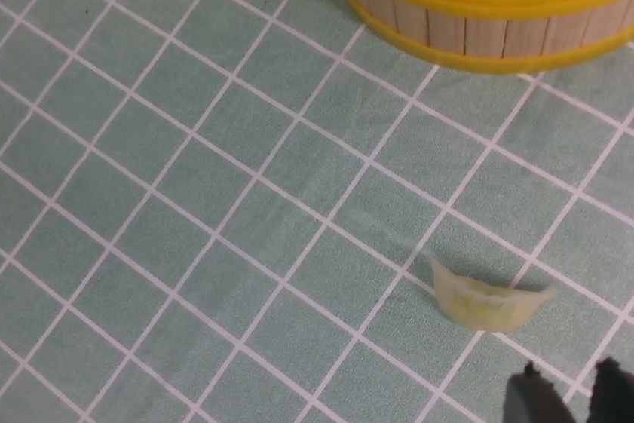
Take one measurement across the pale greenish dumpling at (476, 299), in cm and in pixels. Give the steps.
Actual size ≈ 5.6 cm
Opposite edges: (421, 285), (533, 315)
Size in the image = √((533 - 421)² + (315 - 285)²) = 116 px
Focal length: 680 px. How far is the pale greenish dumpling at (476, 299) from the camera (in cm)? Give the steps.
Depth = focal length · actual size / size in the image = 680 · 5.6 / 116 = 32.8 cm
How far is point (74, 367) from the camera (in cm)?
37.8
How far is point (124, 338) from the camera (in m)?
0.38
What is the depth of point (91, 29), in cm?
42.0
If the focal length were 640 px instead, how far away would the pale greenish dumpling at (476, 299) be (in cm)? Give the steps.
Depth = focal length · actual size / size in the image = 640 · 5.6 / 116 = 30.9 cm
